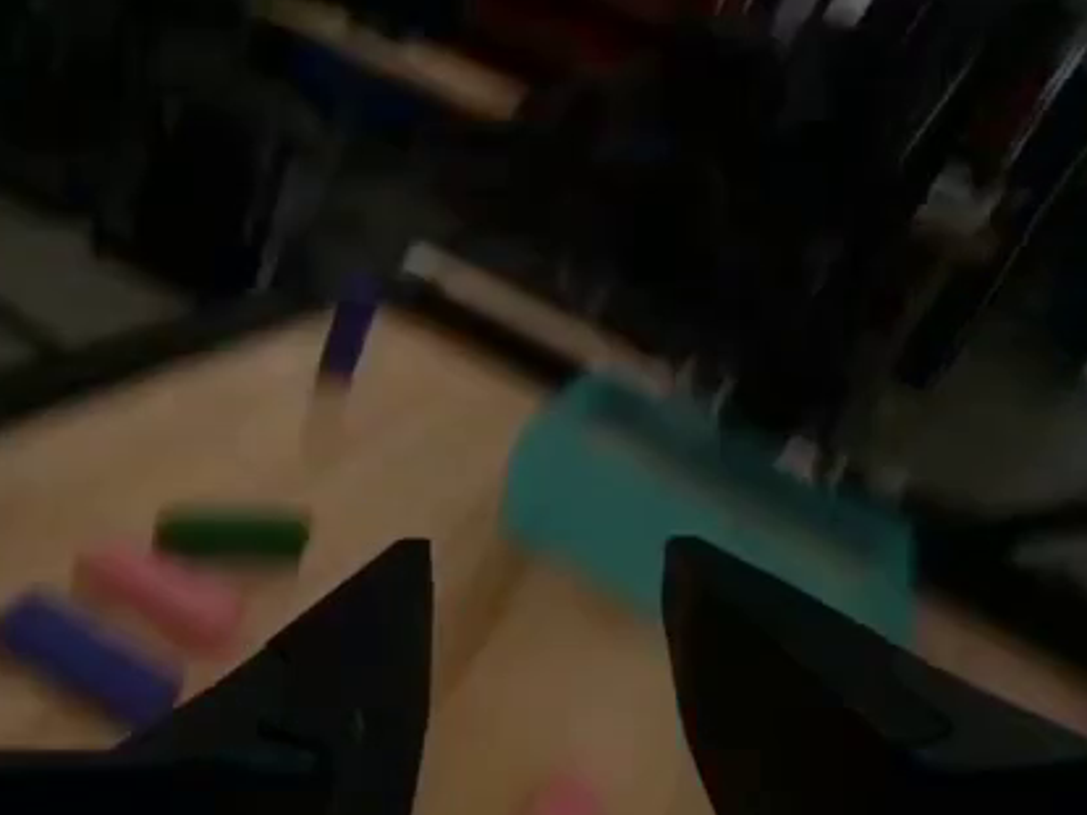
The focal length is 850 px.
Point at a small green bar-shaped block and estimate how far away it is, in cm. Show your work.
Pixel: (252, 533)
Opposite edges: (155, 532), (307, 536)
Size in pixels = sqrt((307 - 155)^2 + (536 - 532)^2) = 152 px
True size ≈ 7.4 cm
Distance = focal length * true size / size in pixels = 850 * 7.4 / 152 = 41.4 cm
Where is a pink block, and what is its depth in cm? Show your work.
Pixel: (189, 604)
Opposite edges: (76, 564), (238, 625)
Size in pixels = sqrt((238 - 76)^2 + (625 - 564)^2) = 173 px
True size ≈ 7.8 cm
Distance = focal length * true size / size in pixels = 850 * 7.8 / 173 = 38.3 cm
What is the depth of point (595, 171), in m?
0.32
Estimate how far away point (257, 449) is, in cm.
52.3
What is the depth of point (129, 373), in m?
0.53
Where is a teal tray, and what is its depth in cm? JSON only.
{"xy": [637, 473], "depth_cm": 66.9}
